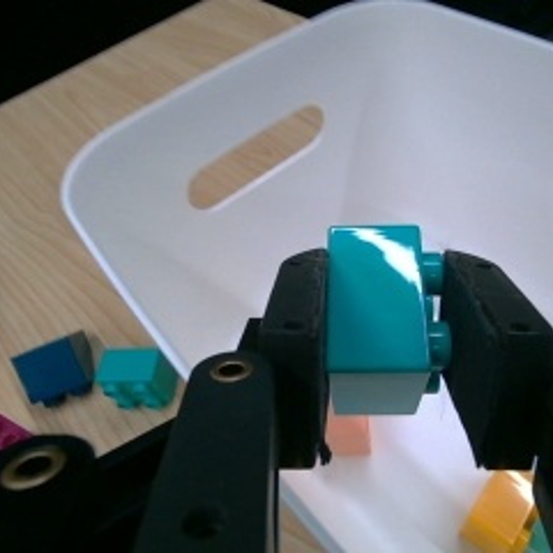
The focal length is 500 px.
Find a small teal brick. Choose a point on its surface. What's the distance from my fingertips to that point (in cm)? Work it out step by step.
Where the fingertips would meet: pixel (384, 305), depth ≈ 11.2 cm
Small teal brick: pixel (388, 346), depth ≈ 9.4 cm
Ahead = object depth - fingertip depth = 9.4 - 11.2 = -1.8 cm
Right of the fingertips ≈ -0.1 cm
Down from the fingertips ≈ 0.7 cm
Straight-line distance = sqrt(ahead^2 + right^2 + down^2) = sqrt((-1.8)^2 + (-0.1)^2 + 0.7^2) = 1.9 cm
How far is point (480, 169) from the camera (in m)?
0.261
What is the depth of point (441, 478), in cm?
24.1
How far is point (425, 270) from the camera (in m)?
0.107
